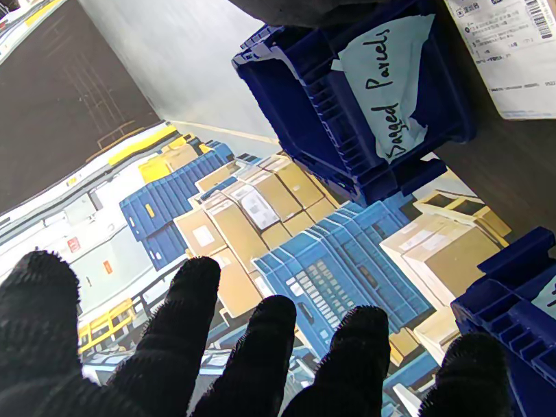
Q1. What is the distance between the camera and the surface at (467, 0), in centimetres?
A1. Somewhere near 26.9 centimetres.

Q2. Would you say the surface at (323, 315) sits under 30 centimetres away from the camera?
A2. no

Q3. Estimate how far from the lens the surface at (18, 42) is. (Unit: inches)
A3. Close to 34.1 inches.

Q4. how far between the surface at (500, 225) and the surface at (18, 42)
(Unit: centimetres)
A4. Roughly 109.7 centimetres.

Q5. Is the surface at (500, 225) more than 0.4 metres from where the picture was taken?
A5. yes

